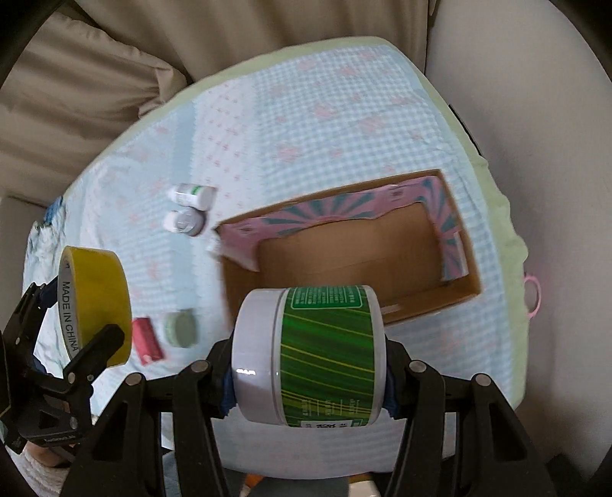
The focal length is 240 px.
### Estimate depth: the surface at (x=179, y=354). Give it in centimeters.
40cm

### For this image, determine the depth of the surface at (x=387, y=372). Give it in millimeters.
78mm

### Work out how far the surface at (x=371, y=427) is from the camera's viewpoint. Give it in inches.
12in

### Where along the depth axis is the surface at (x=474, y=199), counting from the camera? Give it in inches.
13in

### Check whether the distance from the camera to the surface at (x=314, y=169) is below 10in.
nope

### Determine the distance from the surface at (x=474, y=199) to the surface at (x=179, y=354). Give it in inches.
25in

